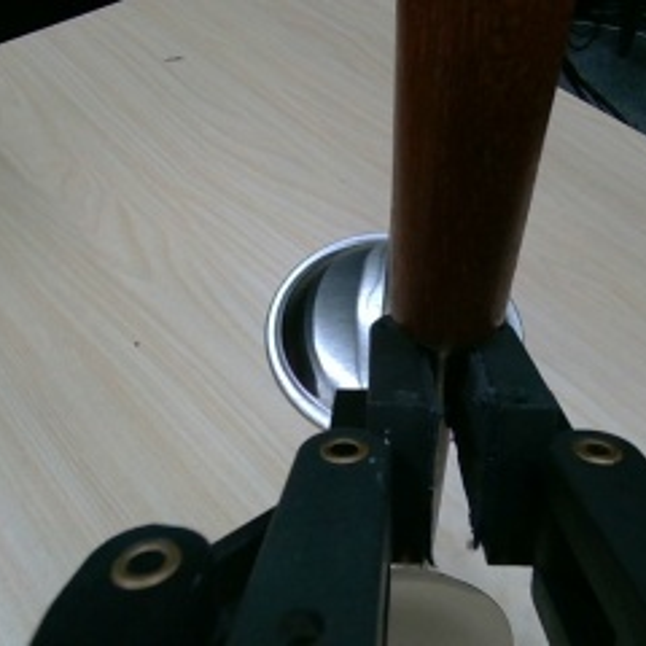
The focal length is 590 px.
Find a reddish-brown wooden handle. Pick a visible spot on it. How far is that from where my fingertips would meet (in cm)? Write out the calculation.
Where the fingertips would meet: pixel (432, 356), depth ~ 11.2 cm
Reddish-brown wooden handle: pixel (480, 47), depth ~ 6.3 cm
Forward = object depth - fingertip depth = 6.3 - 11.2 = -4.9 cm
Right of the fingertips ~ 0.1 cm
Down from the fingertips ~ -3.6 cm
Straight-line distance = sqrt(forward**2 + right**2 + down**2) = sqrt((-4.9)**2 + 0.1**2 + (-3.6)**2) = 6.1 cm
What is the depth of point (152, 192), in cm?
39.7
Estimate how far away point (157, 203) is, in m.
0.391
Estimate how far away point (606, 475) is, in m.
0.068
